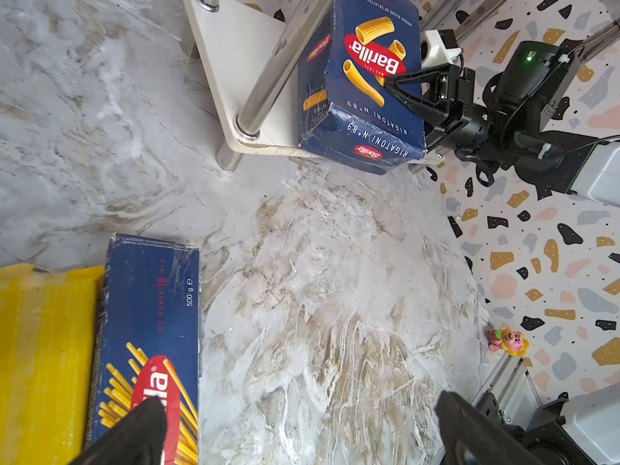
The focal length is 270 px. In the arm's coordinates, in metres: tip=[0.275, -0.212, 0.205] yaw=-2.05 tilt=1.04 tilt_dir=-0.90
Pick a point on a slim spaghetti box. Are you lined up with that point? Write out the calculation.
Slim spaghetti box: pixel (144, 364)
Spot straight below the gripper: (188, 401)
Offset right in the picture ≈ -0.036 m
Offset up in the picture ≈ 0.024 m
Picture right, in the arm's axes = (cos(yaw), sin(yaw)) = (cos(-2.05), sin(-2.05)) = (-0.461, -0.887)
Picture up, in the arm's axes = (-sin(yaw), cos(yaw)) = (0.887, -0.461)
Move = offset right * picture right + offset up * picture up = -0.036 * (-0.461, -0.887) + 0.024 * (0.887, -0.461) = (0.038, 0.021) m
Target = tip + move = (0.275, -0.212) + (0.038, 0.021) = (0.313, -0.191) m
Length of the move = sqrt(0.038^2 + 0.021^2) = 0.043 m
Lined up (within 0.02 m)? 0.043 >= 0.02, so no
